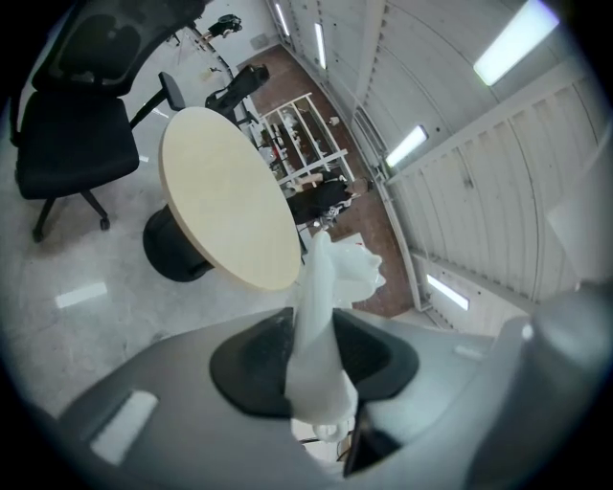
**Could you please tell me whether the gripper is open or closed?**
Closed on a white item.

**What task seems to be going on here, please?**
The gripper seems to be picking up or moving a crumpled white piece of cloth or tissue.

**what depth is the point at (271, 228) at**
Looks like 660 mm.

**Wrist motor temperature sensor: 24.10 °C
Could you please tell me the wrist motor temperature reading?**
The wrist motor temperature reading is 24.10 °C.

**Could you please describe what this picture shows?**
A fisheye view from a gripper shows a crumpled white material held between dark fingers, with a round light-wood table, black office chairs, a person in dark clothing and a white-walled room with bright strip lights beyond.

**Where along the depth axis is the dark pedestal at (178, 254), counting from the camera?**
About 734 mm from the camera.

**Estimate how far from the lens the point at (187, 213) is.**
Depth: 254 mm.

